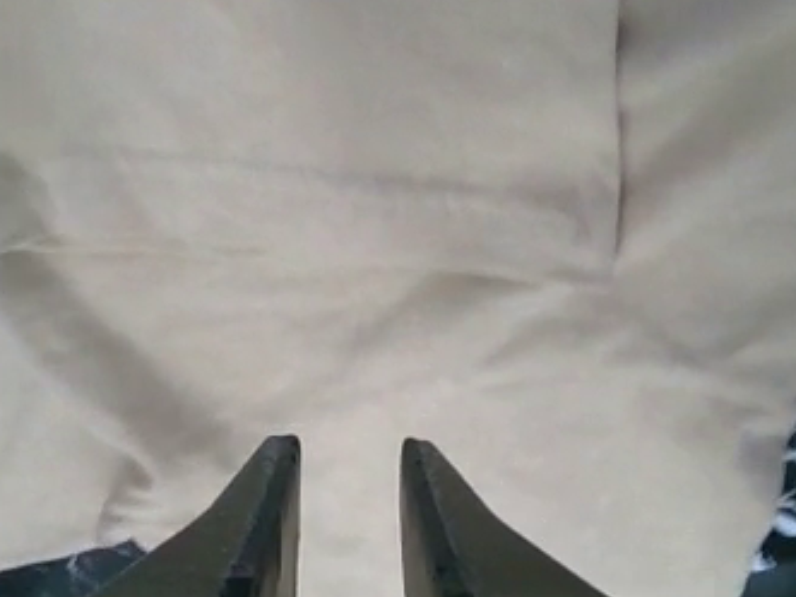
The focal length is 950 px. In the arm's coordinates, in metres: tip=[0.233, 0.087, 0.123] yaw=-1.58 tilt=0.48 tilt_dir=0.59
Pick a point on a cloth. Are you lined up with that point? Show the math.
Cloth: at (357, 102)
Going straight down, the gripper lands at: (470, 229)
Error right in the picture ≈ -0.030 m
Error up in the picture ≈ 0.031 m
Picture right, in the arm's axes = (cos(yaw), sin(yaw)) = (cos(-1.58), sin(-1.58)) = (-0.009, -1.000)
Picture up, in the arm's axes = (-sin(yaw), cos(yaw)) = (1.000, -0.009)
Move = error right × picture right + error up × picture up = -0.030 × (-0.009, -1.000) + 0.031 × (1.000, -0.009) = (0.031, 0.030) m
Target = tip + move = (0.233, 0.087) + (0.031, 0.030) = (0.264, 0.117) m
Length of the move = √(0.031² + 0.030²) = 0.043 m
Lined up (within 0.02 m)? 0.043 ≥ 0.02, so no
